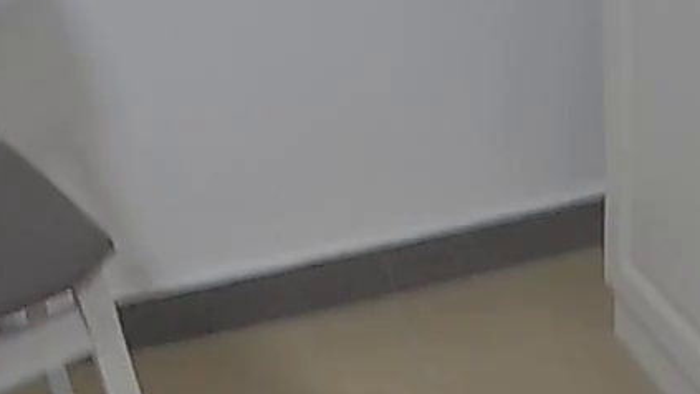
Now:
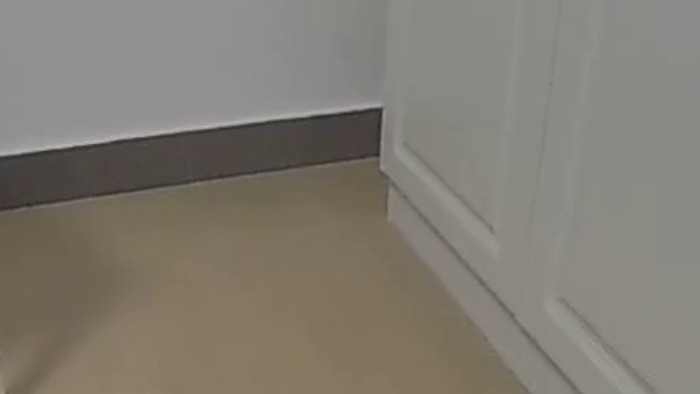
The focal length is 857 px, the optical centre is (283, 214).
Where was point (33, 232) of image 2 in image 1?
[226, 368]
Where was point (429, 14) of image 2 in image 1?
[658, 122]
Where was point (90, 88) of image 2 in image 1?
[276, 209]
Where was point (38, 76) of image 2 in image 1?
[219, 202]
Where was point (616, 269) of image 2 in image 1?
out of view
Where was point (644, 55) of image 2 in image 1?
out of view
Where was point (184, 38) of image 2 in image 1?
[375, 147]
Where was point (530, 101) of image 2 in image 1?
out of view
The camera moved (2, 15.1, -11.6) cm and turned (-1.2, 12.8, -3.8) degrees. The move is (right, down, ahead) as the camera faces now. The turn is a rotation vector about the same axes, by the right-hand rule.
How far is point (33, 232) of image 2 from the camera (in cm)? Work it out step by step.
Same point in image 1: (226, 368)
Lens distortion: small
Without the rotation = (226, 368) rotated by (1.2, -12.8, 3.8) degrees = (18, 345)
Disparity in y = 345 - 232 = 113 px
Pixels from centre = 345 - 214 = 131 px
Depth = (focal length * move down - pixels from centre * move ahead) / disparity = (857 * 15.1 - 131 * (-11.6)) / 113 = (12940.7 - (-1519.6)) / 113 = 14460.3 / 113 = 128.0 cm
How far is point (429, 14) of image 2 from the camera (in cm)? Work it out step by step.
Same point in image 1: (658, 122)
Lens distortion: too large to triangulate
Depth by eye: about 102.5 cm
